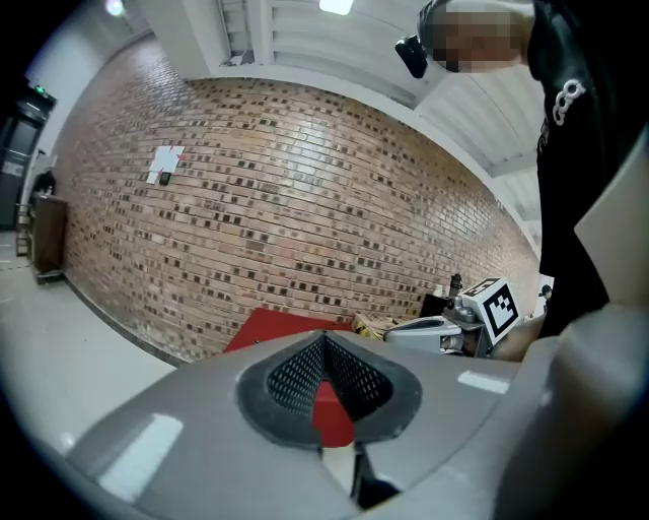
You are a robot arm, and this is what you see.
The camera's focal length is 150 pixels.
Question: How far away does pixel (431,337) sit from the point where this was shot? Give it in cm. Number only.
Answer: 16.5

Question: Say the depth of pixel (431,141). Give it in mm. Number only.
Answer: 1083

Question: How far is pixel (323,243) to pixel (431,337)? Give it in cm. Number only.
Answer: 82.0

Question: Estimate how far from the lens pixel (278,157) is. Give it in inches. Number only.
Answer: 34.0

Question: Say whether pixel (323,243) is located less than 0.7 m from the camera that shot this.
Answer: no

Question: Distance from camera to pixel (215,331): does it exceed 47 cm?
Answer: yes

